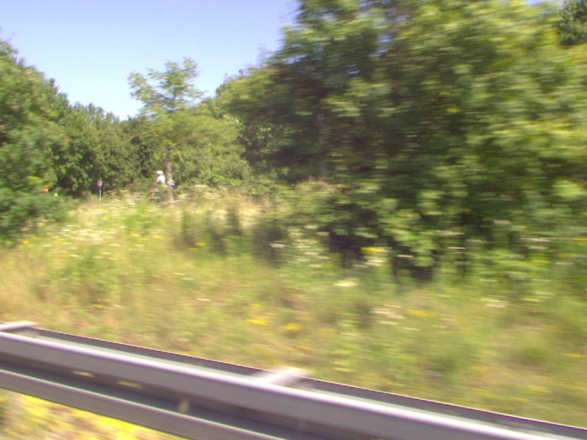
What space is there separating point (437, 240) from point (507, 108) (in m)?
1.51

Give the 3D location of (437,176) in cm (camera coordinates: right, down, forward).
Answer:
(159, -46, 665)

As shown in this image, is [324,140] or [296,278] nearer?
[296,278]

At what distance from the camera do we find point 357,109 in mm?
6963

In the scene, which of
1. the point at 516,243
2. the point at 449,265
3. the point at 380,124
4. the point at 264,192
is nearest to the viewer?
the point at 449,265

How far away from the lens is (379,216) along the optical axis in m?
6.81

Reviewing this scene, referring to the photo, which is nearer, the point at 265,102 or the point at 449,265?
the point at 449,265

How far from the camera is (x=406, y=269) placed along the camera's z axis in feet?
23.1

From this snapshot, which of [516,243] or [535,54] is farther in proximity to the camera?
[535,54]

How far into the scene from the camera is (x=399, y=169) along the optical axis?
7.02 meters

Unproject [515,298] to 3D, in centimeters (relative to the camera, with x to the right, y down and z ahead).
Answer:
(218, 73, 601)

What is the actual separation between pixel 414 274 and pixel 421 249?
53cm

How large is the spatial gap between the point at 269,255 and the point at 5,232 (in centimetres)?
602

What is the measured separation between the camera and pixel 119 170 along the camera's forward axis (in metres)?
69.5

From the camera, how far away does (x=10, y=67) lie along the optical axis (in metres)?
12.4

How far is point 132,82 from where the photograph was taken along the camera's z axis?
19051 millimetres

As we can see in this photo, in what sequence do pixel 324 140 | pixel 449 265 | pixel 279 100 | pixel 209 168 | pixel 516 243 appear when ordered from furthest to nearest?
pixel 209 168
pixel 324 140
pixel 279 100
pixel 516 243
pixel 449 265

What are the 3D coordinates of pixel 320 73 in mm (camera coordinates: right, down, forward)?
(344, -1801, 7593)

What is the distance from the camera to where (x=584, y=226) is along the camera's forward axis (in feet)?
20.9

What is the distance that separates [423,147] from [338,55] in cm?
191

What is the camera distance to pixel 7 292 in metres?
7.75

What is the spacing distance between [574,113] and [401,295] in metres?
2.63

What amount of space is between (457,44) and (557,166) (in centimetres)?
208
